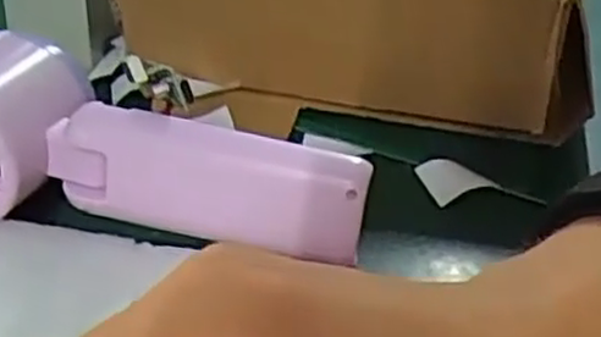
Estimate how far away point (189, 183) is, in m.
0.292
